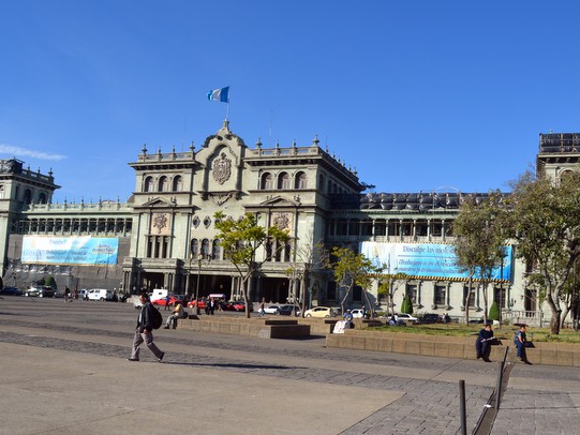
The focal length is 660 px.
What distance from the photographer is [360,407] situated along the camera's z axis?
10.9 metres

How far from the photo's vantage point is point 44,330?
23635 mm

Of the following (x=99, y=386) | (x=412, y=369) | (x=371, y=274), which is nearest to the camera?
(x=99, y=386)

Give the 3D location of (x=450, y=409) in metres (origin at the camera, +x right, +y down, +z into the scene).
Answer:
(2.75, 3.29, 11.25)

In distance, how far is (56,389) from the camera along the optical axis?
1076 cm

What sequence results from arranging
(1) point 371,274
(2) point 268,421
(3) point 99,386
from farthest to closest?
(1) point 371,274, (3) point 99,386, (2) point 268,421

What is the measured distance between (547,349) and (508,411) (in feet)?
41.2

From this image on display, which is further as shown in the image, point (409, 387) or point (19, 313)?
point (19, 313)

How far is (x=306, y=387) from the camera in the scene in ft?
42.2

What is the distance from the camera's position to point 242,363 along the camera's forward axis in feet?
54.5

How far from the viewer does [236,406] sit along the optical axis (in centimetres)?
1029

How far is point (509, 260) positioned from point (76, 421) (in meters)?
66.7

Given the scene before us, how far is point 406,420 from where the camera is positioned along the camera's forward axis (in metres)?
10.0

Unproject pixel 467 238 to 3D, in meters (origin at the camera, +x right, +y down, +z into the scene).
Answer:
(12.18, 1.43, 45.00)

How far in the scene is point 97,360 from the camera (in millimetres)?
15122

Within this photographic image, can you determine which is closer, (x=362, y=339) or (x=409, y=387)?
(x=409, y=387)

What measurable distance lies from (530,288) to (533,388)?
57523 mm

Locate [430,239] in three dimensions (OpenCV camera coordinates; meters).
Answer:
(16.15, 2.53, 75.60)

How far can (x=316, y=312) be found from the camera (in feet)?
191

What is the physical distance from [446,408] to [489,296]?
6500cm

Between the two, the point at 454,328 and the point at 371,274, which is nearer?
the point at 454,328

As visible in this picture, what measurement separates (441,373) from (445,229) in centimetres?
5872

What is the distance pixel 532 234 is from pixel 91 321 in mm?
22541
